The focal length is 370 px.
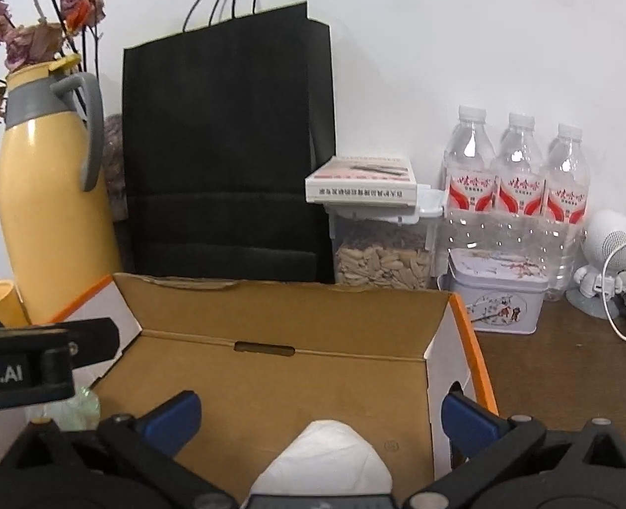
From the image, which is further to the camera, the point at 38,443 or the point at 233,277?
the point at 233,277

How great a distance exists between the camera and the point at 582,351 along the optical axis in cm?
30.4

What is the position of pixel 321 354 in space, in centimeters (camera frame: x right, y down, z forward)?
(0.7, 8.9, 32.3)

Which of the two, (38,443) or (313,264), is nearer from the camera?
(38,443)

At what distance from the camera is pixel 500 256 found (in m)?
0.38

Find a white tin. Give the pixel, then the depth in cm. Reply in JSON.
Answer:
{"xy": [494, 296], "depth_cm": 33.7}

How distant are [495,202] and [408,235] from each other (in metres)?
0.13

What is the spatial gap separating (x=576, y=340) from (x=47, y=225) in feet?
1.89

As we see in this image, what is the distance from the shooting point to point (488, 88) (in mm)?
387

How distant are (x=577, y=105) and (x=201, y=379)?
53.5 cm

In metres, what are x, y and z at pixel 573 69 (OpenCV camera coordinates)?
(0.324, -0.253, 0.342)

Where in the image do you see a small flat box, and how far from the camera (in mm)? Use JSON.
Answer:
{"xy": [361, 179], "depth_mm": 320}

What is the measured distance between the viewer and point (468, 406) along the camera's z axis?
10.2 cm

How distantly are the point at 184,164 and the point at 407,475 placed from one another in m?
0.38

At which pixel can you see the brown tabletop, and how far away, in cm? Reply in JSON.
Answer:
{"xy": [569, 396], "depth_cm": 24.8}

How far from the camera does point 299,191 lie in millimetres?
372

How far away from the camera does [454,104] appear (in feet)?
1.34

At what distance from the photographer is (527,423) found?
0.07 m

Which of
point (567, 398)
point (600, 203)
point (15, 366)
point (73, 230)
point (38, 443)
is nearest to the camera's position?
point (38, 443)

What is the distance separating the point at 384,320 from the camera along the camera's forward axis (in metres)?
0.30
